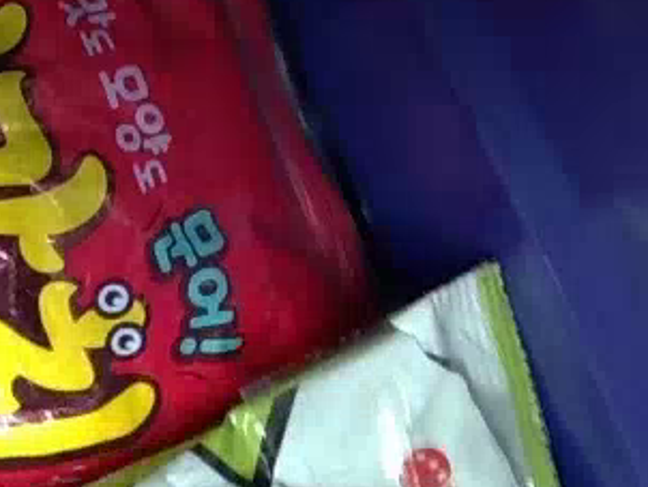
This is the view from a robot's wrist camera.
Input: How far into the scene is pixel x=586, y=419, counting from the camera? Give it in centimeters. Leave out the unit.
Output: 17.9
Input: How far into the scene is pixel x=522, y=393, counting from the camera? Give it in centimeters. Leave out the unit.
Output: 18.5
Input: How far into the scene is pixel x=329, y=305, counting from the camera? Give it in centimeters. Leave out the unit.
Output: 18.9
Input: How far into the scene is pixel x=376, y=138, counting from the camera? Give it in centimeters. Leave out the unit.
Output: 19.8
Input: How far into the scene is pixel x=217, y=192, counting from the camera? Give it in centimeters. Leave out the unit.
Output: 17.7
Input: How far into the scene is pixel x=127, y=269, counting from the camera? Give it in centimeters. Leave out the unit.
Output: 16.9
